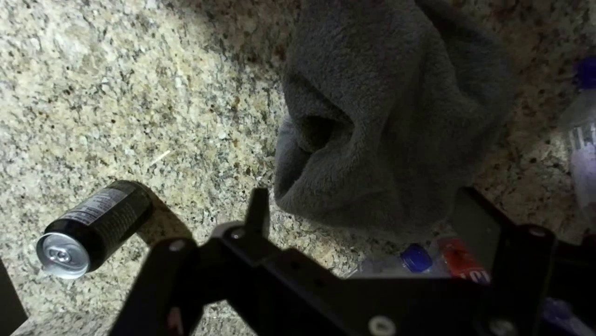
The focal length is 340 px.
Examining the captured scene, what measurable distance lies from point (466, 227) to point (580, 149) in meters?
0.284

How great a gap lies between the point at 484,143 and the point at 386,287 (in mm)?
302

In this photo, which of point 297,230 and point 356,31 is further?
point 297,230

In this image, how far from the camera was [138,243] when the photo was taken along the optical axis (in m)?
0.473

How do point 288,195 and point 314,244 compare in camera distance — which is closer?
point 288,195

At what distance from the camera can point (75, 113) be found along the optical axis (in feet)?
1.342

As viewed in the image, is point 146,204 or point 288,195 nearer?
point 288,195

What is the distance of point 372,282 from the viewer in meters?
0.096

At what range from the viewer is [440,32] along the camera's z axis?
317 mm

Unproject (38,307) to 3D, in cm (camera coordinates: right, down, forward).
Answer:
(-41.5, 22.0, 54.2)

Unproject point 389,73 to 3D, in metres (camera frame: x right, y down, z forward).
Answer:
(0.067, -0.072, 0.258)

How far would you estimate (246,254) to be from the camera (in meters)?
0.104

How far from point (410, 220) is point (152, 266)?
30.0cm

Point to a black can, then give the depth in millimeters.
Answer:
(95, 228), 344 millimeters

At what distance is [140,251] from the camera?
18.79 inches

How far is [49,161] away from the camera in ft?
1.438

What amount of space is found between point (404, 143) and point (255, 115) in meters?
0.168

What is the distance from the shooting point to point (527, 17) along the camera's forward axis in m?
0.323
